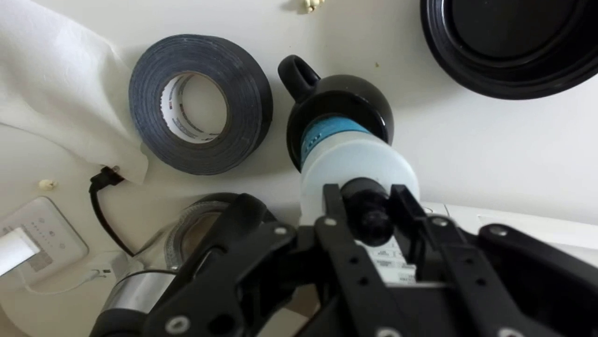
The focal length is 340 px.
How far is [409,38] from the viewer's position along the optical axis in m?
0.358

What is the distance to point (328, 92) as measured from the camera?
0.286 meters

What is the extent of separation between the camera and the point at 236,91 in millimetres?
359

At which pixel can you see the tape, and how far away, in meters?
(245, 105), 0.363 meters

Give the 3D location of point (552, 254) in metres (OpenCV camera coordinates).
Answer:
(0.078, 0.026, 0.107)

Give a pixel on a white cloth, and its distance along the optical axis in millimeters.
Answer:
[65, 79], 407 millimeters

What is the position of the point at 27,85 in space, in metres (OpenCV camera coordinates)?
(-0.349, -0.107, 0.439)

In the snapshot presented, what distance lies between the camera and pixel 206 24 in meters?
0.389

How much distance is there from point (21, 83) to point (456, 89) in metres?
0.532

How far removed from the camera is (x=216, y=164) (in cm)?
39.1

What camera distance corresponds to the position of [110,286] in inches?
21.30

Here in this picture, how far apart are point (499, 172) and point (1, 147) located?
666 millimetres

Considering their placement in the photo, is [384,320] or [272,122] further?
[272,122]

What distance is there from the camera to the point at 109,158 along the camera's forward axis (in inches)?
17.66

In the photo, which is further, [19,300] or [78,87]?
[19,300]

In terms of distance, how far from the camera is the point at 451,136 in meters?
0.385

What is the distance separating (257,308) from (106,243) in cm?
50.6

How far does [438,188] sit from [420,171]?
3.1 cm
